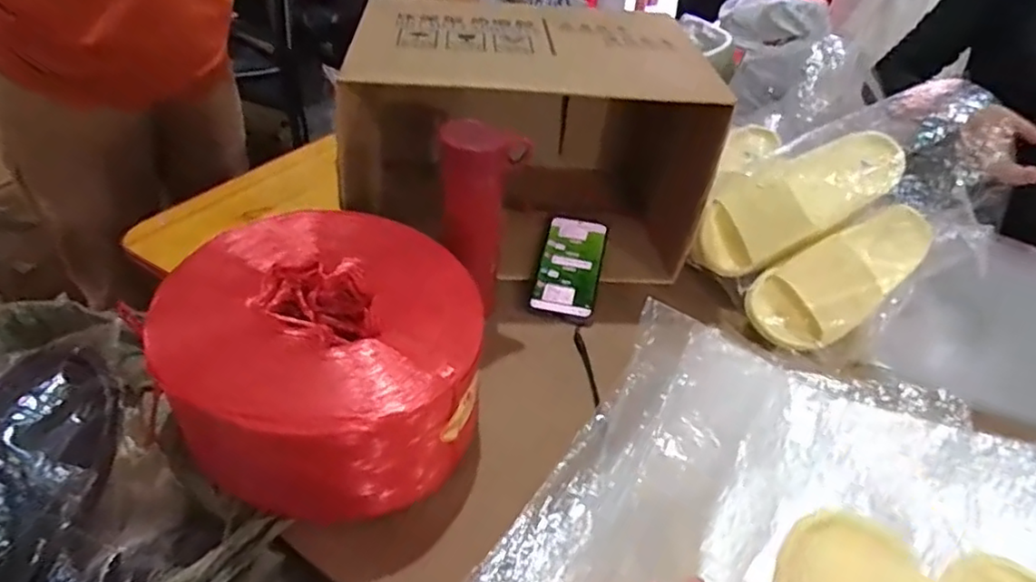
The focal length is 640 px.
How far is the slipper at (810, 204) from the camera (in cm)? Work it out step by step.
Edges: (691, 254), (893, 138)
Real size across the view ≈ 27.8 cm
Size in the image = √((893 - 691)² + (254 - 138)²) = 233 px
Depth = focal length × real size / size in the image = 640 × 27.8 / 233 = 76.4 cm
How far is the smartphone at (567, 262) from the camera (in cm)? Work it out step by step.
Edges: (583, 220), (558, 315)
Real size across the view ≈ 12.1 cm
Size in the image = √((583 - 558)² + (315 - 220)²) = 98 px
Depth = focal length × real size / size in the image = 640 × 12.1 / 98 = 79.0 cm
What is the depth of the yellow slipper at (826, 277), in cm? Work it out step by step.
Edges: (754, 330), (932, 230)
Real size across the view ≈ 23.3 cm
Size in the image = √((932 - 754)² + (330 - 230)²) = 204 px
Depth = focal length × real size / size in the image = 640 × 23.3 / 204 = 73.1 cm
